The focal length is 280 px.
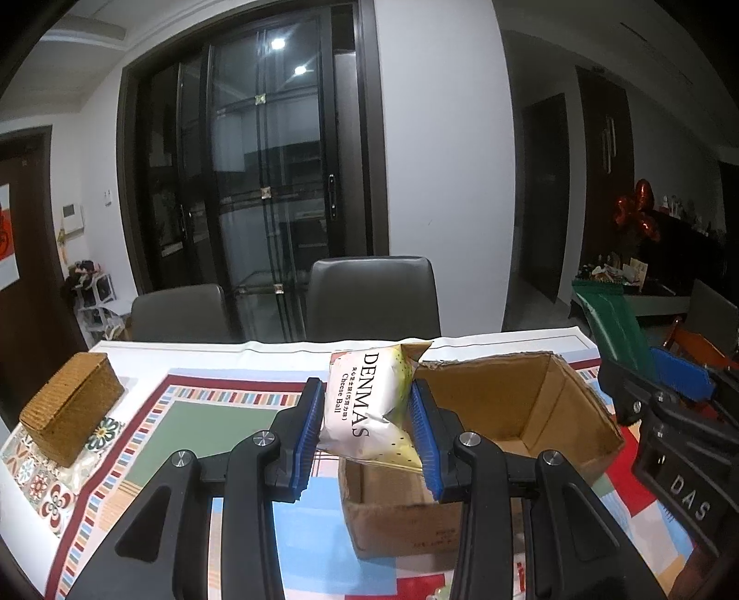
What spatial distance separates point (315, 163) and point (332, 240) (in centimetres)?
38.0

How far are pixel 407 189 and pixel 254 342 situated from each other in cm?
87.3

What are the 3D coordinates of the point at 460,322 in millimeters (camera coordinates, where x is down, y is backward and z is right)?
(42, -1358, 465)

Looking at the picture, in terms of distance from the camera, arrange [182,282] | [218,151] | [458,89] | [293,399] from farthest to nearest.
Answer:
[182,282]
[218,151]
[458,89]
[293,399]

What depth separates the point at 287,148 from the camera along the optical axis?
3.732ft

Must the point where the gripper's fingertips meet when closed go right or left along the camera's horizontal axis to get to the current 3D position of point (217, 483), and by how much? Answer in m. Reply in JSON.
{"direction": "left", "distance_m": 0.041}

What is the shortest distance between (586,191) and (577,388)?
7.701ft

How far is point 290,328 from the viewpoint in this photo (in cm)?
155.6

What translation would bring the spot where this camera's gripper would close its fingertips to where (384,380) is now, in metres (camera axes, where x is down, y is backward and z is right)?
(-0.011, 0.030, 0.007)

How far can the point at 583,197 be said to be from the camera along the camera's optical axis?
1690 mm

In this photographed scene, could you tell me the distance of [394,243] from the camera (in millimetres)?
1204

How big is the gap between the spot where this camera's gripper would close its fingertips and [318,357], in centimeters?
43.8

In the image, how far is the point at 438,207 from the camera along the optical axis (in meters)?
1.124

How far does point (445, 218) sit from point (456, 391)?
3.369 ft

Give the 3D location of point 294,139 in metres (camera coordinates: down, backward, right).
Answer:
(-0.814, -1.117, -0.334)

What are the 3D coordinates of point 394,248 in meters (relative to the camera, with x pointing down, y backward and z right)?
(-0.287, -1.215, 0.123)

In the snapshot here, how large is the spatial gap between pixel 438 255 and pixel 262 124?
3.464 ft

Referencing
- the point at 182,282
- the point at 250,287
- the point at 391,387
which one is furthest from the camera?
the point at 182,282

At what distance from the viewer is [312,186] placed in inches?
48.01

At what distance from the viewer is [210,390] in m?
0.461

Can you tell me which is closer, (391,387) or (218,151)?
(391,387)

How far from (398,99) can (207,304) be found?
105.8cm

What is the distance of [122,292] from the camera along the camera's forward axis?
1.376 meters

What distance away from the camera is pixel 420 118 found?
3.149 feet

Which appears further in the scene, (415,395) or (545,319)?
(545,319)

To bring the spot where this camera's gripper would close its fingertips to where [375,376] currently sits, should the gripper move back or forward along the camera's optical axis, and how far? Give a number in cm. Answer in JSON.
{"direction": "back", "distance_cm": 2.8}

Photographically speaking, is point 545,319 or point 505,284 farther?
point 545,319
